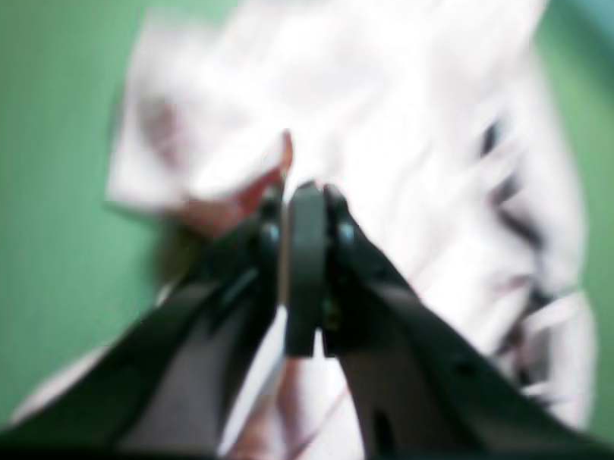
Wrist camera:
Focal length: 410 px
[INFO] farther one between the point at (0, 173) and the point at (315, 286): the point at (0, 173)
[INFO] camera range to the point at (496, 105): 11.4 in
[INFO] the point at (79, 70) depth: 6.5 in
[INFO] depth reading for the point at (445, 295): 9.1 in
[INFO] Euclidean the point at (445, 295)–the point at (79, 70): 8.2 in
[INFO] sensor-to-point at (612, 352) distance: 11.5 in
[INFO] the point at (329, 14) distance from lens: 9.2 in
